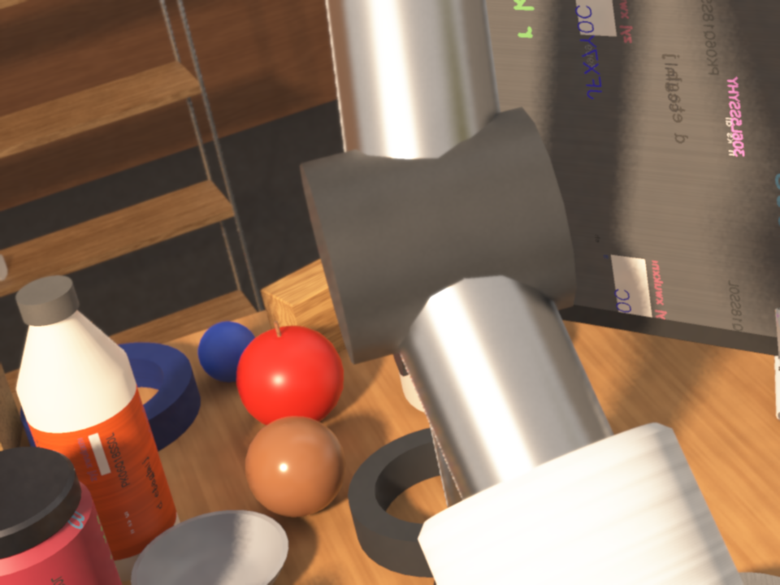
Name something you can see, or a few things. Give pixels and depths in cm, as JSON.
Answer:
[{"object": "ball", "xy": [223, 349], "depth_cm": 101.7}]

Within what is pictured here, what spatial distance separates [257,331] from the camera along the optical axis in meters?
1.094

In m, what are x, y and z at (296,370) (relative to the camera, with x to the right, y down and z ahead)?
(-0.055, 0.047, 0.941)

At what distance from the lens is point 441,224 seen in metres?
0.401

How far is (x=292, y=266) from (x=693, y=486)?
2808mm

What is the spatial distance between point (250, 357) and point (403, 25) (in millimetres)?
561

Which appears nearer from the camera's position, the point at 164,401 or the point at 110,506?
the point at 110,506

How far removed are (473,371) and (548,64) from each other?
1.231 feet

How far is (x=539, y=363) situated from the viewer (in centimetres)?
40.1

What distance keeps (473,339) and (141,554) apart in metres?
0.502

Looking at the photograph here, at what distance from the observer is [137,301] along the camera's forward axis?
318.9 cm

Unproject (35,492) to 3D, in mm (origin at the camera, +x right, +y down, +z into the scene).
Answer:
(-163, 92, 725)

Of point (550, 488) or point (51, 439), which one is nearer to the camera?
point (550, 488)

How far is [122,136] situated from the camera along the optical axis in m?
3.762

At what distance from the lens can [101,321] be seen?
314.2cm

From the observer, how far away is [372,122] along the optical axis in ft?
1.358

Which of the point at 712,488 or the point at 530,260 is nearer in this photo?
the point at 530,260

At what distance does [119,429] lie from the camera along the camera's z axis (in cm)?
83.9
